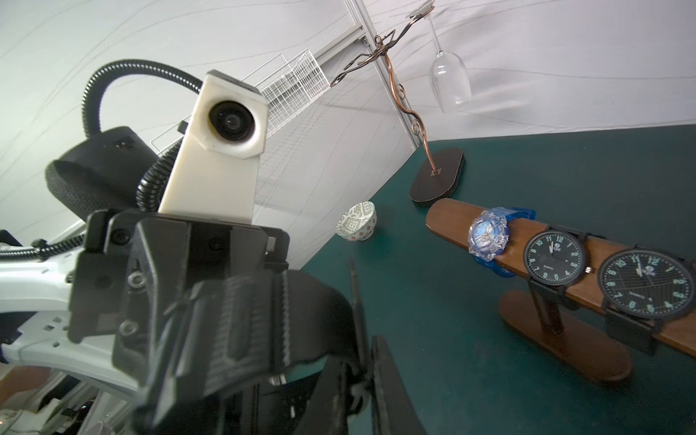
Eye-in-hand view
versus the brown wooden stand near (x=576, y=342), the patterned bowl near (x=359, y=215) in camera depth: farther
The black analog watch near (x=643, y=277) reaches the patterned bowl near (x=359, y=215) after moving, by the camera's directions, 0.16 metres to the left, 0.03 metres up and 0.51 metres forward.
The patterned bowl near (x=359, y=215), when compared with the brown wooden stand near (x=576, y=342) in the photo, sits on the left.
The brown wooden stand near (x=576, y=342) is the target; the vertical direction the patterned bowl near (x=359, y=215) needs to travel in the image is down.
